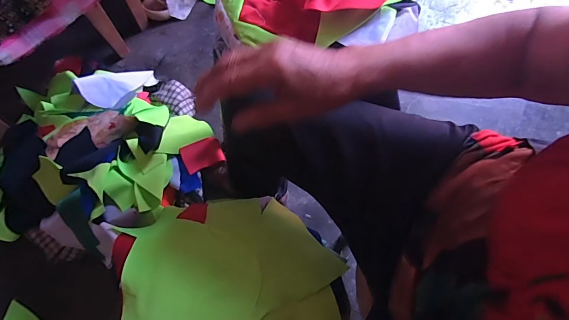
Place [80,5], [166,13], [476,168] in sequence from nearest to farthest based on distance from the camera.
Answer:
[476,168] < [80,5] < [166,13]

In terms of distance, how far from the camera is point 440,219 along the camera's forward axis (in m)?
0.363

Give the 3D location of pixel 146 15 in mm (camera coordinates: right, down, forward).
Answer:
(-399, -418, 1032)

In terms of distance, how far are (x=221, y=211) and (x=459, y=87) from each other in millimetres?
367

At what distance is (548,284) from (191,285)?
400 millimetres

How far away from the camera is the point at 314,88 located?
0.302m

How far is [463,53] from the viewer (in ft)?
1.092

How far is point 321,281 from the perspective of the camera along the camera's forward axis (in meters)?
0.508

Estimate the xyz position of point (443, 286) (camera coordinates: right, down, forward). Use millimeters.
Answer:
(147, 117, 329)

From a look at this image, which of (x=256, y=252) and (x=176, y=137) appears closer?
(x=256, y=252)

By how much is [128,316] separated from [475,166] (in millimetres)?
476

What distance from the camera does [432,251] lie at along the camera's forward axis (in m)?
0.350

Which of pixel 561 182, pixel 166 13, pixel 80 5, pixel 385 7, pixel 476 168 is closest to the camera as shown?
pixel 561 182

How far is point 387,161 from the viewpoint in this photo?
1.382 feet

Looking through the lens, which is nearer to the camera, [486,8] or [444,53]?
[444,53]

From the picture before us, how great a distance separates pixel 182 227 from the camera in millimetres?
522

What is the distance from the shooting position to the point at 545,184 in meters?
0.254

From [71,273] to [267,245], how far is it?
0.556m

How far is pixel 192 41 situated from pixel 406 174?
835mm

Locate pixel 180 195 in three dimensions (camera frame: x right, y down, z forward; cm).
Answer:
(-23.4, 8.1, 80.4)

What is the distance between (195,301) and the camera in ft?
1.569

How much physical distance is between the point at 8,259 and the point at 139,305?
1.756 feet

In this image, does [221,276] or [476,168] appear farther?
[221,276]
